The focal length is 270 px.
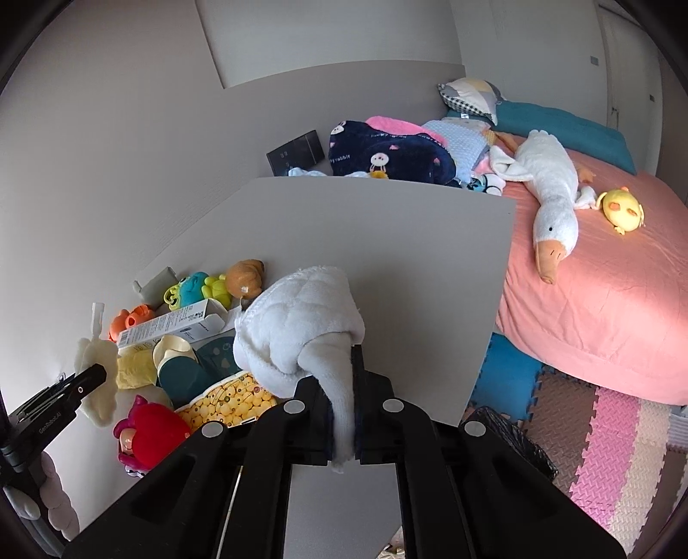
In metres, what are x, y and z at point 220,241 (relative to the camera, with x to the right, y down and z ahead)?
(-0.176, -0.068, 0.345)

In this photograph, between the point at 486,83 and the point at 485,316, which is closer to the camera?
the point at 485,316

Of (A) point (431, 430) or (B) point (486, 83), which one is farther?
(B) point (486, 83)

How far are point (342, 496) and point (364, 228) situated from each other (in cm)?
24.8

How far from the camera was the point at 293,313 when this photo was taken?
11.7 cm

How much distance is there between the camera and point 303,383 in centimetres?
9.4

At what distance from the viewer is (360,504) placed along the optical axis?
4.29 inches

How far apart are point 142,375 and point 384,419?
228 millimetres

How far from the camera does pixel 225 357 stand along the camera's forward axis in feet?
0.653

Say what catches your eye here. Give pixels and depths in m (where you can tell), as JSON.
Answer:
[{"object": "bunched white cloth", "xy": [297, 327], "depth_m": 0.112}, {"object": "pink bed", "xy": [602, 310]}, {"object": "black bin", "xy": [512, 434]}, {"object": "red doll", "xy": [146, 434], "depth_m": 0.117}]

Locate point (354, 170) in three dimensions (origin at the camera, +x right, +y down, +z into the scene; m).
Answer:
(0.023, -0.272, 0.560)

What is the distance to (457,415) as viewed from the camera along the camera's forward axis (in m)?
0.133

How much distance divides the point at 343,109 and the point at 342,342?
2.534 feet

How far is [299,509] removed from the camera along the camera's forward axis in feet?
0.364

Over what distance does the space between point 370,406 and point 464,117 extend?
6.014 feet

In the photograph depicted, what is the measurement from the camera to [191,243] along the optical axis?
1.219 ft

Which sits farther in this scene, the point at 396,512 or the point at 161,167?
the point at 161,167

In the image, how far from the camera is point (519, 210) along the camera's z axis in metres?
0.661
